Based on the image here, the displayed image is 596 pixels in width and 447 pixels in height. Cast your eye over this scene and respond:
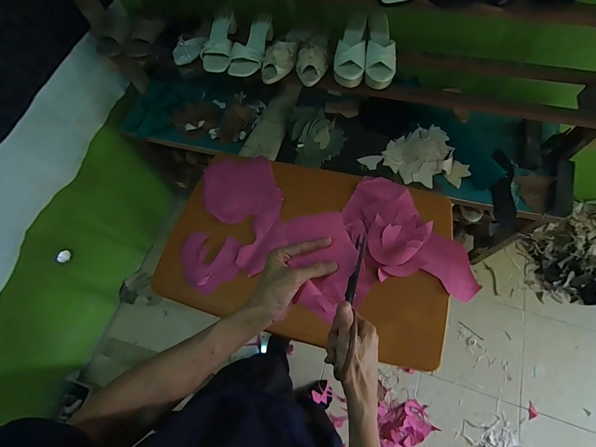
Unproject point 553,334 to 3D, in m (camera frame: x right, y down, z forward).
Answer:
(1.102, 0.478, 1.278)

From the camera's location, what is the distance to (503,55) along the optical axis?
969 millimetres

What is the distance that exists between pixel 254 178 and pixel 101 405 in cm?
63.7

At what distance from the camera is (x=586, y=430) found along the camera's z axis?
1.130 m

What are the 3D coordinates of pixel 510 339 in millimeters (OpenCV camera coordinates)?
(927, 508, 1294)

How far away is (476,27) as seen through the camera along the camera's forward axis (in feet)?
3.026

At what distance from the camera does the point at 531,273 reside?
1.405 m

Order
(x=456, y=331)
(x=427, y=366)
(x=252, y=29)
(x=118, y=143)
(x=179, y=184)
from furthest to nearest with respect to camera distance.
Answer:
(x=179, y=184)
(x=456, y=331)
(x=118, y=143)
(x=252, y=29)
(x=427, y=366)

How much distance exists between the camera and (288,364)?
4.274 feet

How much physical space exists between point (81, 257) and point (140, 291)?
1.346 feet

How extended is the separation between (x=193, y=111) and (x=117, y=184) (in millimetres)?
436

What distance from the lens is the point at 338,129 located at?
1040 millimetres

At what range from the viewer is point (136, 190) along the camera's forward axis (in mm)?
1334

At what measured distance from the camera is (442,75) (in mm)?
1083

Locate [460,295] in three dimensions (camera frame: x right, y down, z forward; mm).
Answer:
(393, 175, 720)

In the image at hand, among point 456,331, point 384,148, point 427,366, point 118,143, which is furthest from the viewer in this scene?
point 456,331

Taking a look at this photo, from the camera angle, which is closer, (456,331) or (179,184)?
(456,331)

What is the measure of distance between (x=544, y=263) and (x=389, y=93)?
3.917 feet

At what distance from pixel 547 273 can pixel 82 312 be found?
211.6 centimetres

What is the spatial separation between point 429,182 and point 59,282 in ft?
4.648

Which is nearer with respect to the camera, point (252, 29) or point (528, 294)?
point (252, 29)

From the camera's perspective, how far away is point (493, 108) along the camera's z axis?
3.420 feet

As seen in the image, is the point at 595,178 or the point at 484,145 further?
the point at 595,178
